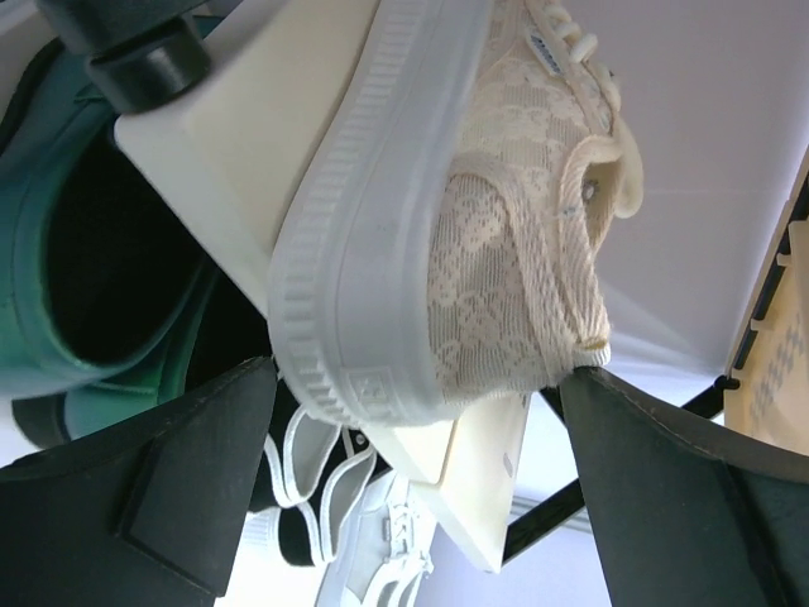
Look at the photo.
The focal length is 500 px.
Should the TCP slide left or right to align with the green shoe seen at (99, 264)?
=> left
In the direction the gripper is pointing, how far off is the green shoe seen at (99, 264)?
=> 3 inches
